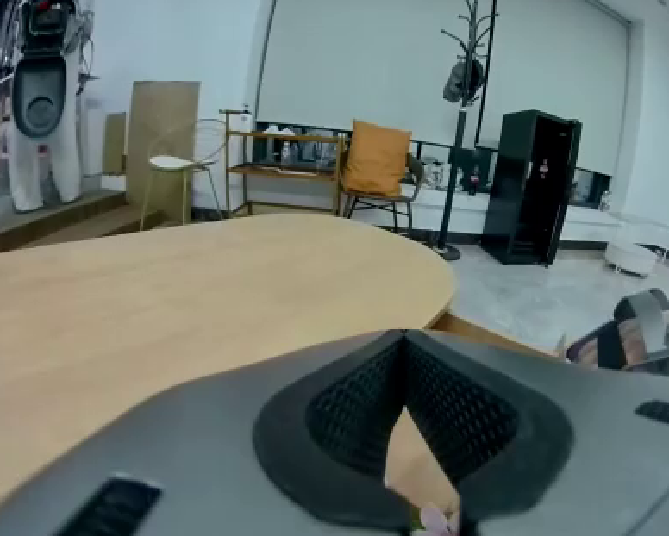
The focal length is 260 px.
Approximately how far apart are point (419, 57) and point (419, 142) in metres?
0.665

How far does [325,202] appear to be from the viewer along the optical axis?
1840 mm

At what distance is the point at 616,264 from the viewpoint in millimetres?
1376

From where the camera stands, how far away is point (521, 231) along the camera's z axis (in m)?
1.550

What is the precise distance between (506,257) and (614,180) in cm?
188.9

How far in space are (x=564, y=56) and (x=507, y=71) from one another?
0.693 m

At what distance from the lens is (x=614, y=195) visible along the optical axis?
1664 mm

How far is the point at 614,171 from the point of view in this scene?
1.600m

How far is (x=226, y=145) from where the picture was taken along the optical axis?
4.626 ft

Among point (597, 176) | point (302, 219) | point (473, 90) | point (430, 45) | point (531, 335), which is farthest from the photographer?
point (597, 176)

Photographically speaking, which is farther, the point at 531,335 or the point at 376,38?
the point at 376,38

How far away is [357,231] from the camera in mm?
607

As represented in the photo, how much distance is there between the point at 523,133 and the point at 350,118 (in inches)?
48.48

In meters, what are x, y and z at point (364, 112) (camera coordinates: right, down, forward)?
(0.179, -1.122, 1.682)

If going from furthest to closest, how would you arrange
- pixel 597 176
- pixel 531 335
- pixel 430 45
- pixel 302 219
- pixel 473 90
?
pixel 597 176 → pixel 430 45 → pixel 473 90 → pixel 531 335 → pixel 302 219

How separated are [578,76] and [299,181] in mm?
2692

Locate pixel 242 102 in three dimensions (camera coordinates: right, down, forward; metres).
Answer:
(-0.682, -1.070, 1.565)

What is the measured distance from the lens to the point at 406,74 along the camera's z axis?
1523mm

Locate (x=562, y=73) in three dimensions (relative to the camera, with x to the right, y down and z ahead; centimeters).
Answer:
(194.2, -164.8, 128.5)

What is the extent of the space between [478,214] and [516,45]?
1.517 meters

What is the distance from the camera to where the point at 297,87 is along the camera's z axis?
1648mm

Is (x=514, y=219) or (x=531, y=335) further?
(x=514, y=219)

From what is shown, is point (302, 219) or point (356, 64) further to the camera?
point (356, 64)
